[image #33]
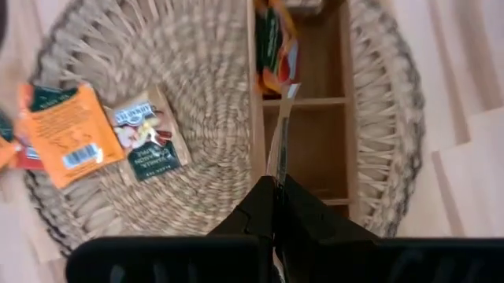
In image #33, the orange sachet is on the left.
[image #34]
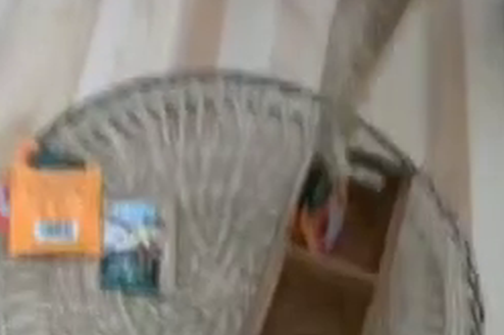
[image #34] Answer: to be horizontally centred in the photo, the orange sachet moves right.
